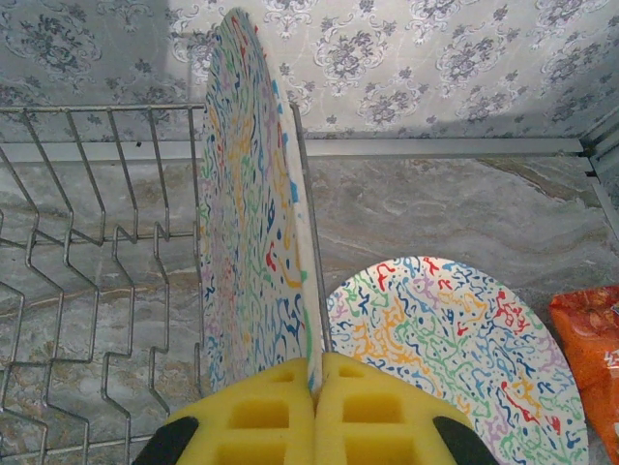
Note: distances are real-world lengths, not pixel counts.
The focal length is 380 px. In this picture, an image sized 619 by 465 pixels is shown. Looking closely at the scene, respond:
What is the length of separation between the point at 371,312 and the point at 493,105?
27.1 cm

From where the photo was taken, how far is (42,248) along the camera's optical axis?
31.5 centimetres

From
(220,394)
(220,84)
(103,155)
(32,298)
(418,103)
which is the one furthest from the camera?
(418,103)

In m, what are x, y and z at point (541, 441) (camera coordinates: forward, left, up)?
(0.313, -0.193, -0.174)

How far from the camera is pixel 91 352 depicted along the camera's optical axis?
11.29 inches

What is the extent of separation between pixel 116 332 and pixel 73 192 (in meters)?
0.14

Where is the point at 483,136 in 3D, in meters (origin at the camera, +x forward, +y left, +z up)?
(0.468, -0.215, 0.121)

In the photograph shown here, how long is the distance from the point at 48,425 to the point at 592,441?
43.8 cm

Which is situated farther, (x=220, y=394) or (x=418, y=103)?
(x=418, y=103)

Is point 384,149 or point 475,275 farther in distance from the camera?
point 384,149

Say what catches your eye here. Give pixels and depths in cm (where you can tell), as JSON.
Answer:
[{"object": "held floral plate", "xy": [251, 242]}, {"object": "orange packet", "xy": [590, 358], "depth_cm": 31.9}]

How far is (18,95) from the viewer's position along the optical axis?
31.6cm

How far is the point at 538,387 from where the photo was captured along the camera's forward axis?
1.085 ft

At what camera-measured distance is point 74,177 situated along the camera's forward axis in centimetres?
34.4

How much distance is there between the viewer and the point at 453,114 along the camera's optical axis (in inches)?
16.60

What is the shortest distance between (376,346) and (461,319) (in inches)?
3.43

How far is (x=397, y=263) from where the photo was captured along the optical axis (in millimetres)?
349

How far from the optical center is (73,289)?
30.6 centimetres
